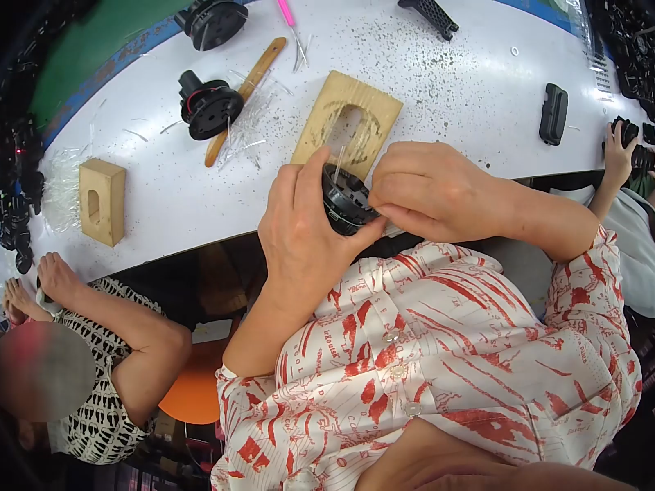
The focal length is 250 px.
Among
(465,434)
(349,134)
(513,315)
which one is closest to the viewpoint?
(465,434)

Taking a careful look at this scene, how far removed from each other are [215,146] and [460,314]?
0.32 metres

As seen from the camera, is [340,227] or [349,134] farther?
[349,134]

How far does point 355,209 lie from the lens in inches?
7.87

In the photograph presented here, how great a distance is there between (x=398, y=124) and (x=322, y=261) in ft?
0.65

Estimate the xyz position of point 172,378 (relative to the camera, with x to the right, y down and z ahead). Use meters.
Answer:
(-0.254, 0.210, 0.306)

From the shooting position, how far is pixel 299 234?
0.19 m

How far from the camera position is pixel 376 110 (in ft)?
0.76

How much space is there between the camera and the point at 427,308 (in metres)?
0.18

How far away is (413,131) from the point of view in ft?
0.92

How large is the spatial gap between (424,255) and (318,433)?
20.1 centimetres

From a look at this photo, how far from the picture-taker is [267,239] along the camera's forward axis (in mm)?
219

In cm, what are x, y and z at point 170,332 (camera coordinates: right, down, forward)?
(-24.6, 13.2, 31.8)

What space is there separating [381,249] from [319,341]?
13.0 cm

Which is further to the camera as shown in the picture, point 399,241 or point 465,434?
point 399,241

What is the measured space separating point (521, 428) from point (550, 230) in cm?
19.3

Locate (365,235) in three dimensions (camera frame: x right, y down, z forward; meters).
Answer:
(0.034, -0.009, 0.223)

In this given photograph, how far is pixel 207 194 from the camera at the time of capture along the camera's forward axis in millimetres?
308

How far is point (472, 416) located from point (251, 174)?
33.2 centimetres

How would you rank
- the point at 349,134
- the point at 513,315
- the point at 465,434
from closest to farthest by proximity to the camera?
the point at 465,434 → the point at 513,315 → the point at 349,134

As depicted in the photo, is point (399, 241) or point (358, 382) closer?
point (358, 382)

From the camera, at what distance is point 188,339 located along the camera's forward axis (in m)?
0.35

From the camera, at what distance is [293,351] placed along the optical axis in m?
0.21
